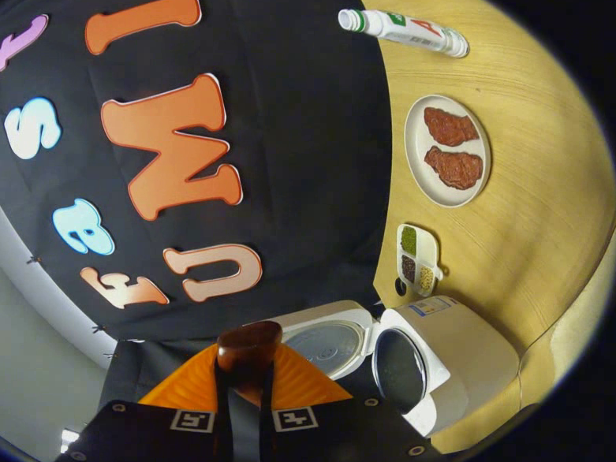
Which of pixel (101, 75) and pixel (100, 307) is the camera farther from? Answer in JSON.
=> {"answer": "pixel (100, 307)"}
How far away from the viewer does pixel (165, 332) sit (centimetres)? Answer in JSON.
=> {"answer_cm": 94.2}
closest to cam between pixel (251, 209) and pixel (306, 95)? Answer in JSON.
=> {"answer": "pixel (306, 95)"}
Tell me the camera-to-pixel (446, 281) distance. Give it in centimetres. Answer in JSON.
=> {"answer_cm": 48.0}
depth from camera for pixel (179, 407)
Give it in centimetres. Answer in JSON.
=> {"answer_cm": 6.3}
